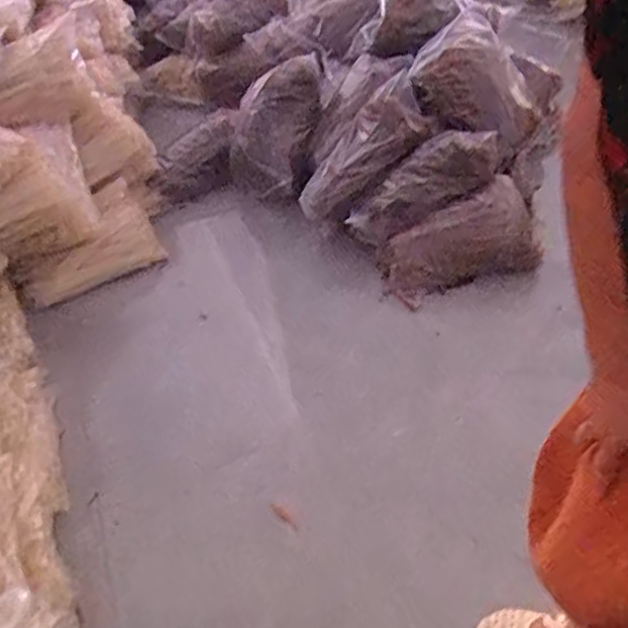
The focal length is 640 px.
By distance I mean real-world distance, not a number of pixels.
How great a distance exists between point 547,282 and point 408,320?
13.49 inches

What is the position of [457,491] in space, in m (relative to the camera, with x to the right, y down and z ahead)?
(0.282, 0.348, 1.263)

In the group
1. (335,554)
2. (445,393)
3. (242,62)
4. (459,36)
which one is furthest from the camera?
(242,62)

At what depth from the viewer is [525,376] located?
1.41 metres

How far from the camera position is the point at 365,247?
1614 mm

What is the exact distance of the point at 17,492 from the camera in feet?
3.66

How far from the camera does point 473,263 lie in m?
1.62

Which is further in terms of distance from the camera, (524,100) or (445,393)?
(524,100)

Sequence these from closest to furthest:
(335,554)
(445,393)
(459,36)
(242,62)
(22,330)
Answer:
1. (335,554)
2. (445,393)
3. (22,330)
4. (459,36)
5. (242,62)

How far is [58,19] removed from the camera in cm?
192.0

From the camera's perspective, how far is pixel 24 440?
4.112ft

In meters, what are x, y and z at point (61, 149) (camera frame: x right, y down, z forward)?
(-0.662, -0.430, 1.685)

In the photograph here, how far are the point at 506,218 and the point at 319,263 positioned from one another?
48.9 cm

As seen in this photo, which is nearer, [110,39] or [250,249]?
[250,249]

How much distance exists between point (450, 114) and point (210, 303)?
2.654ft

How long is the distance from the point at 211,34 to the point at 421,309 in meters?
1.29

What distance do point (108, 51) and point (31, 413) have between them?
1.34 metres

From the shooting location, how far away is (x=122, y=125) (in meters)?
1.88

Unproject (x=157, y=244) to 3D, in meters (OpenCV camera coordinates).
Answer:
(-0.438, -0.193, 1.795)

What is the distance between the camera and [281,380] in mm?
1592

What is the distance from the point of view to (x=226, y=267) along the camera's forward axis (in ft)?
5.86

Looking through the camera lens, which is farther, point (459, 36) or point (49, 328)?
point (459, 36)

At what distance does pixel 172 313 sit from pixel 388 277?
0.57m
